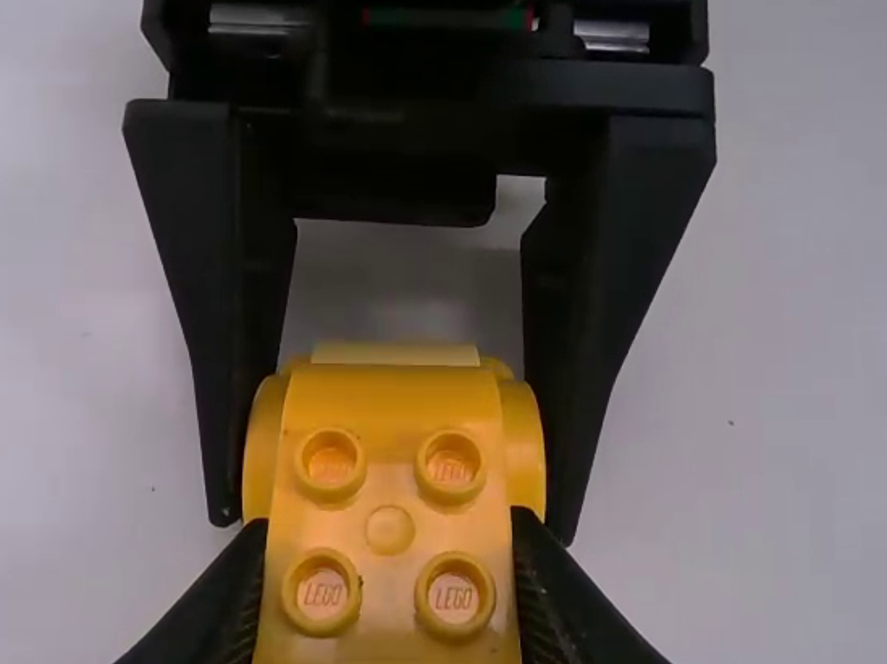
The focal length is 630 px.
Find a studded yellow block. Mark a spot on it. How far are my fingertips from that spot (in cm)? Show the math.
Where the fingertips would meet: at (387, 551), depth ≈ 9.5 cm
Studded yellow block: at (393, 454), depth ≈ 8.8 cm
Forward = object depth - fingertip depth = 8.8 - 9.5 = -0.7 cm
Right of the fingertips ≈ 0.1 cm
Down from the fingertips ≈ -1.6 cm
Total distance = sqrt(forward^2 + right^2 + down^2) = sqrt((-0.7)^2 + 0.1^2 + (-1.6)^2) = 1.7 cm
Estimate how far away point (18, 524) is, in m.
0.134
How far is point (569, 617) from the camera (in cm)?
6.3
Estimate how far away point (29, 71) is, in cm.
21.3
